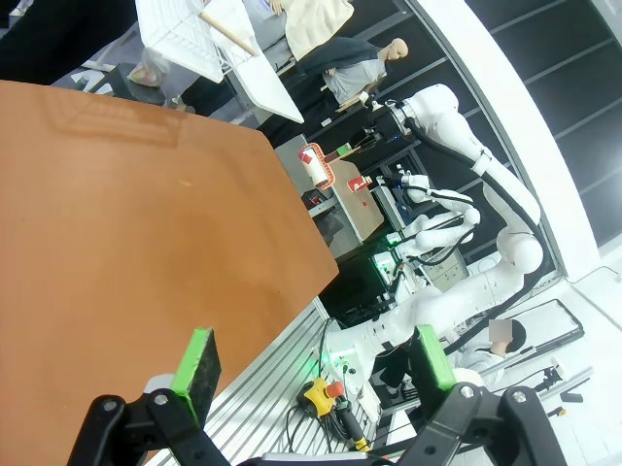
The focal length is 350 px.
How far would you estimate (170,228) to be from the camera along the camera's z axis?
0.57 m

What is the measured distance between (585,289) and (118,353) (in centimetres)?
452.4

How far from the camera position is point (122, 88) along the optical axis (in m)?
1.24

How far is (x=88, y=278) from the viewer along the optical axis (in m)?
0.38

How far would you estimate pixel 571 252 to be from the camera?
361.0 centimetres

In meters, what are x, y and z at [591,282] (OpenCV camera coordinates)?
(3.368, 0.538, 3.252)

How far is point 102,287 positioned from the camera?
393 millimetres

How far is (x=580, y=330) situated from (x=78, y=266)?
151.97 inches

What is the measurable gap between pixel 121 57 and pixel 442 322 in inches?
92.82

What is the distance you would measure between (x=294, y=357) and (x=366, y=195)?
6.711 feet

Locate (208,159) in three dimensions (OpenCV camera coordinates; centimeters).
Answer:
(-23.6, -18.1, 77.6)

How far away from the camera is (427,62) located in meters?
3.62

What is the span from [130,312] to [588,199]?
4.85 m

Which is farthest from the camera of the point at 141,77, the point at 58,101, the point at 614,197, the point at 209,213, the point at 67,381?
the point at 614,197

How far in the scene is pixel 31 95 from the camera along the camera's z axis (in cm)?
37.6

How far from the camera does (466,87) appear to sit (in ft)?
11.79

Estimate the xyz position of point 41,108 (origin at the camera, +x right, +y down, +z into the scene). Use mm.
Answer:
(-403, -194, 390)

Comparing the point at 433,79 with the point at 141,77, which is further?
the point at 433,79

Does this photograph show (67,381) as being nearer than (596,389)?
Yes

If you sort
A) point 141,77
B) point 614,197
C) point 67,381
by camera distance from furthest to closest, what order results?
1. point 614,197
2. point 141,77
3. point 67,381

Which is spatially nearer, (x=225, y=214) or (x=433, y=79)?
(x=225, y=214)

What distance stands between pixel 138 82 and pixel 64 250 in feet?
4.21

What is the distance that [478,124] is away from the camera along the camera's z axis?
3.69m
